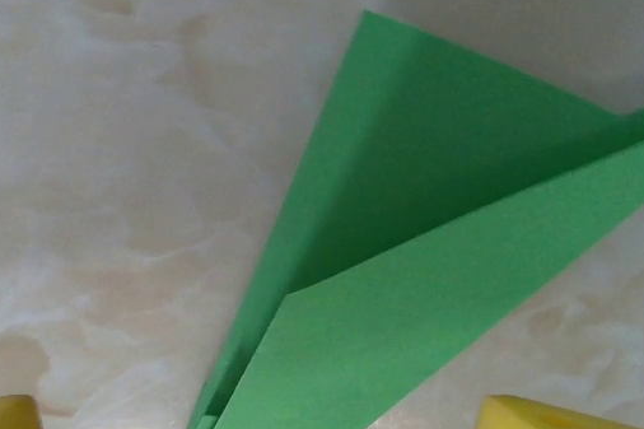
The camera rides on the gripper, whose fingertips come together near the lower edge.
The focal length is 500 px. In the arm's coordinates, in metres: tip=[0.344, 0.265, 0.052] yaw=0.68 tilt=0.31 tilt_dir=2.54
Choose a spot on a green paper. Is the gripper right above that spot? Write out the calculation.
Green paper: at (355, 340)
Spot straight below the gripper: (268, 360)
Error right in the picture ≈ 0.020 m
Error up in the picture ≈ 0.007 m
Picture right, in the arm's axes = (cos(yaw), sin(yaw)) = (cos(0.68), sin(0.68)) = (0.778, 0.629)
Picture up, in the arm's axes = (-sin(yaw), cos(yaw)) = (-0.629, 0.778)
Move = error right · picture right + error up · picture up = 0.020 · (0.778, 0.629) + 0.007 · (-0.629, 0.778) = (0.011, 0.018) m
New position = tip + move = (0.344, 0.265) + (0.011, 0.018) = (0.355, 0.283) m
Distance to move = √(0.011² + 0.018²) = 0.021 m
Lined up (within 0.02 m)? 0.021 ≥ 0.02, so no
